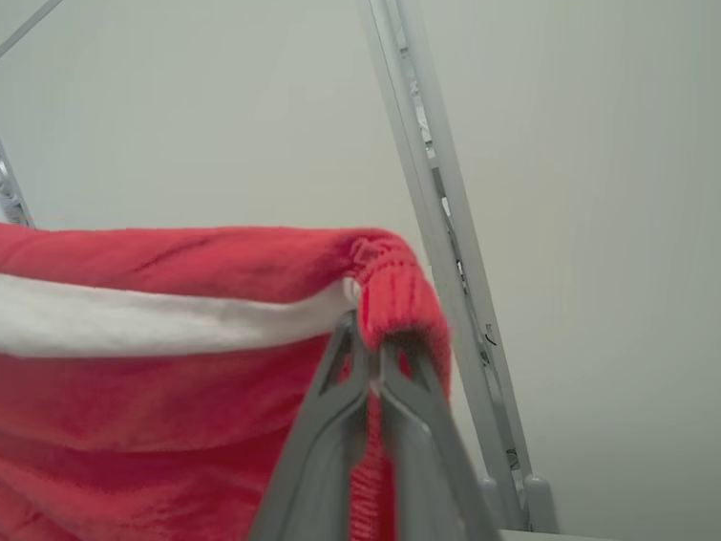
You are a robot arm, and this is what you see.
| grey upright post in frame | Yes. |
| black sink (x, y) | No black sink in view. |
